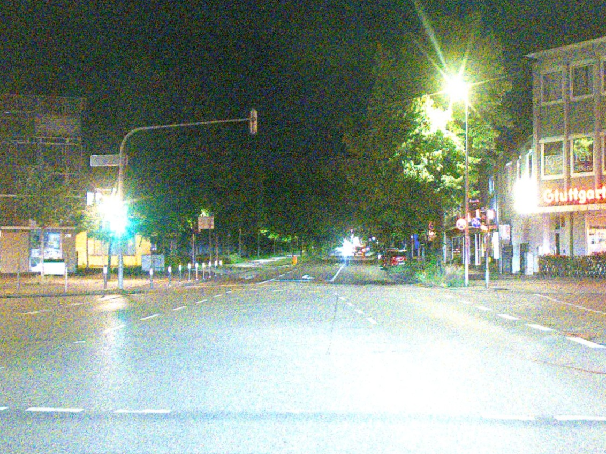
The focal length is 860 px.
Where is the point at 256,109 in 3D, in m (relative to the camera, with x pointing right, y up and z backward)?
(-1.77, 4.31, -33.42)

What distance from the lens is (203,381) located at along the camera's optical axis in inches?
395

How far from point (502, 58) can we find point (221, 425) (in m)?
33.9

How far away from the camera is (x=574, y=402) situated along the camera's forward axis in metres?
8.67

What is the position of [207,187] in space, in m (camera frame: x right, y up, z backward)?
(-6.74, 2.65, -61.64)

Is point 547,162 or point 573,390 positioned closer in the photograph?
point 573,390

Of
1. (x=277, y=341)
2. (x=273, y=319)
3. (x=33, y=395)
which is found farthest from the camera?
(x=273, y=319)

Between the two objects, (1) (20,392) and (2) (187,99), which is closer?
(1) (20,392)

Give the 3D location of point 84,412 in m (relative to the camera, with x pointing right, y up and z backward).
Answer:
(-2.01, -1.63, -8.06)

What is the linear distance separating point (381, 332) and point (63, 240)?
41.1 metres

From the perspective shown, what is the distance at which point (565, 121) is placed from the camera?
3890 cm

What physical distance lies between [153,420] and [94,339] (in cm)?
704

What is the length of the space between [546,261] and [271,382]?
32.0 m

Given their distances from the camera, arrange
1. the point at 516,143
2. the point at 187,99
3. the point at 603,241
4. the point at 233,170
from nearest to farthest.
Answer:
the point at 603,241 < the point at 516,143 < the point at 187,99 < the point at 233,170

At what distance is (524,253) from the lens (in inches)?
1995

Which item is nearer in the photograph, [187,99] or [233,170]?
[187,99]

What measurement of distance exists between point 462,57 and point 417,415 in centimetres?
3498

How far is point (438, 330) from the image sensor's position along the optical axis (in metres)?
16.6

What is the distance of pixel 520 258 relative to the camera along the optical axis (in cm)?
5066

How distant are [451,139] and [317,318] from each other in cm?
2105

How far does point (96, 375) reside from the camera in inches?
411

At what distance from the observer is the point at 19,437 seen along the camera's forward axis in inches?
277

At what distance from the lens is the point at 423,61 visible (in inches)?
1650
